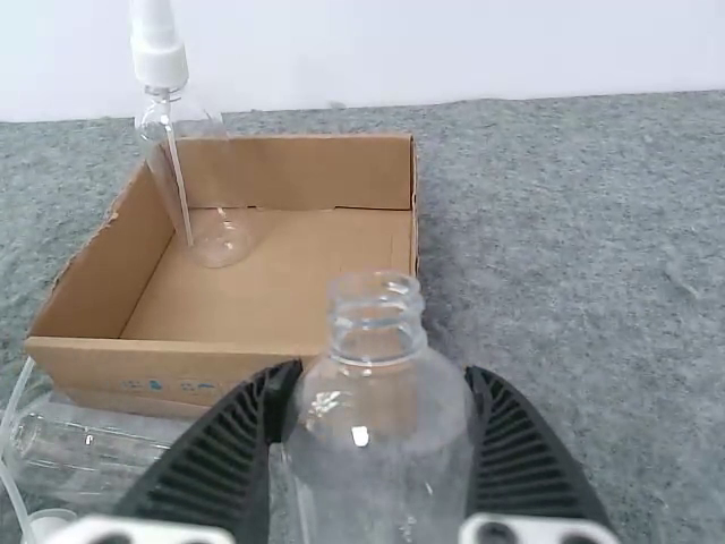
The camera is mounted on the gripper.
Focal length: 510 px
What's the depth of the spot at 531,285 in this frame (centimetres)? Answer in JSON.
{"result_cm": 29.3}

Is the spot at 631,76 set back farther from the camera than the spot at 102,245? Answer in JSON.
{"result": true}

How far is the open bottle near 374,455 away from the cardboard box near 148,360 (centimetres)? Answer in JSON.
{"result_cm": 13.1}

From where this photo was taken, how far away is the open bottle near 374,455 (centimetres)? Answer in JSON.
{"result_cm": 10.8}

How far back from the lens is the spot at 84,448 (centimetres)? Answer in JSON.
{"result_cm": 22.7}

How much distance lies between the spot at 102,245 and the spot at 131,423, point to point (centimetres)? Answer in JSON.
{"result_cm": 8.9}

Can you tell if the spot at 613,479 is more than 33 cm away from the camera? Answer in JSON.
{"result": false}

